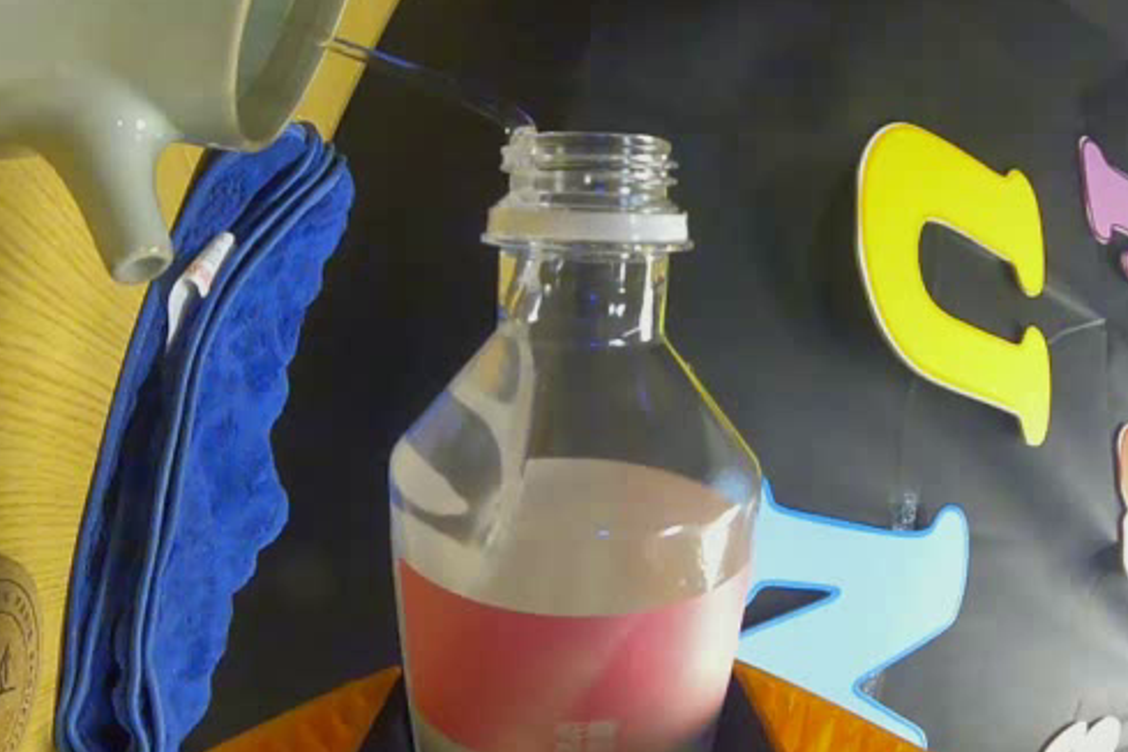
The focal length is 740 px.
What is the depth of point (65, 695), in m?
0.181
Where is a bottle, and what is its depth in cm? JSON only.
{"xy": [568, 467], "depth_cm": 9.1}
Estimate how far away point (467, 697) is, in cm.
9.4
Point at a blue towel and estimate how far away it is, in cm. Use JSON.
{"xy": [190, 501], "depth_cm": 24.5}
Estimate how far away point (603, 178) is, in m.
0.092
